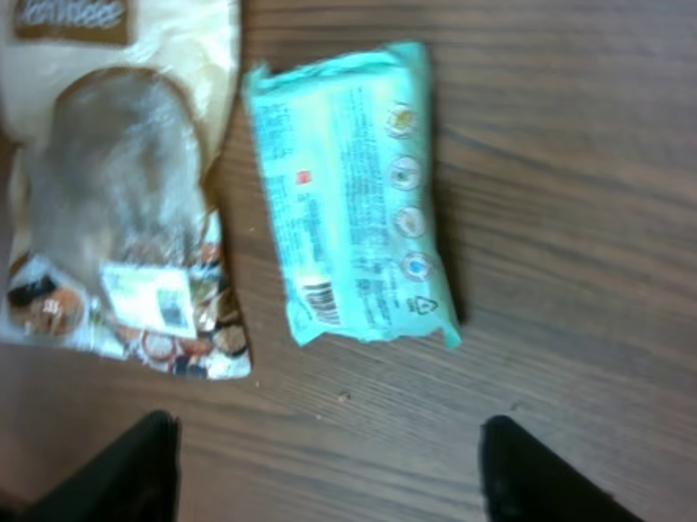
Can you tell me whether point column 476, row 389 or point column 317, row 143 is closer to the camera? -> Point column 317, row 143, I think.
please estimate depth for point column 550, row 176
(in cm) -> About 19.8 cm.
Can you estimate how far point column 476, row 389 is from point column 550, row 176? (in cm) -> Roughly 10.2 cm in a straight line.
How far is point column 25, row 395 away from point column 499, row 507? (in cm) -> Somewhere around 39.3 cm.
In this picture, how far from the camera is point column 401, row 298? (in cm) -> The camera is 21.1 cm from point column 401, row 298.
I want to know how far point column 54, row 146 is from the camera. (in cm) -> That's 23.9 cm.
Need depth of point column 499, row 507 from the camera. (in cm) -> 8.5 cm from the camera.
